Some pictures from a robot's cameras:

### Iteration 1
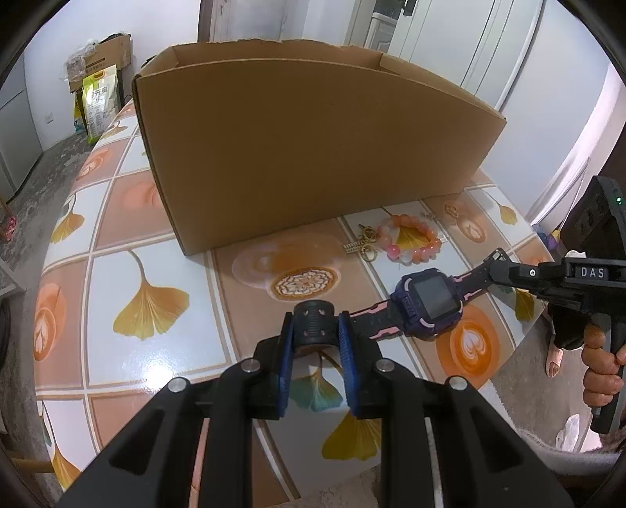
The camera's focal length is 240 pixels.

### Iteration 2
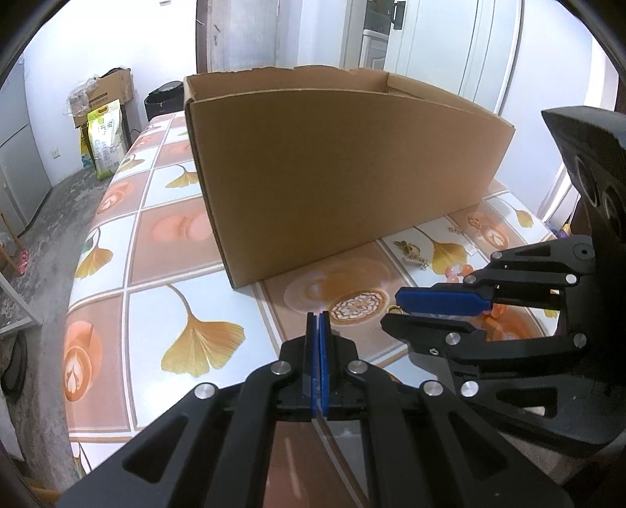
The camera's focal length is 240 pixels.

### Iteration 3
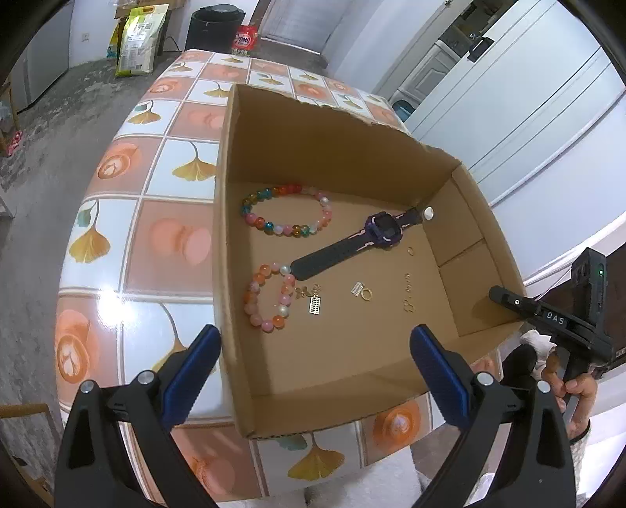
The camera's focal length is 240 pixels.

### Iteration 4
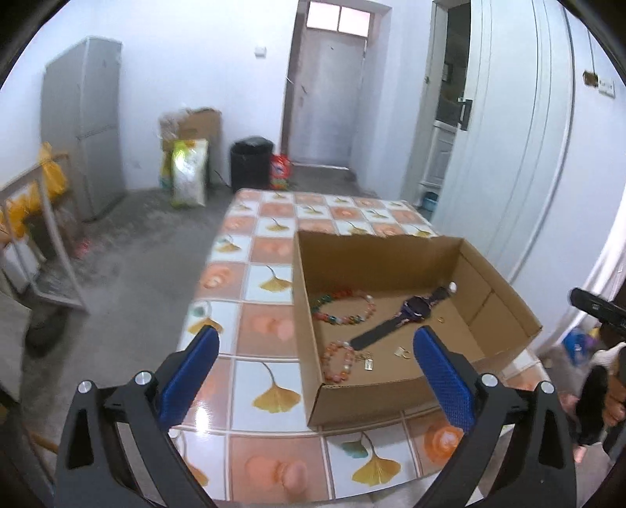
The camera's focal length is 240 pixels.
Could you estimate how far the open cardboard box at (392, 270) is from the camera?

14.8 inches

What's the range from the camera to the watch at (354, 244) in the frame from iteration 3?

10.2 inches

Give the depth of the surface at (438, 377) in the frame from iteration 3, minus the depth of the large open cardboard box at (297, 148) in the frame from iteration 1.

-1.2 inches

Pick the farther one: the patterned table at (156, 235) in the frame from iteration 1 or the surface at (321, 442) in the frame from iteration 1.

the patterned table at (156, 235) in the frame from iteration 1

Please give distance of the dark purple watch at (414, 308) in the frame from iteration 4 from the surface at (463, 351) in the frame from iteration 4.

4.2 inches

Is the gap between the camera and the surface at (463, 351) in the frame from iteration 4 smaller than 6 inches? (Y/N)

N

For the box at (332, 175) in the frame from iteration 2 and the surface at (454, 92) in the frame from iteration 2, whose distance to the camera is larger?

the surface at (454, 92) in the frame from iteration 2

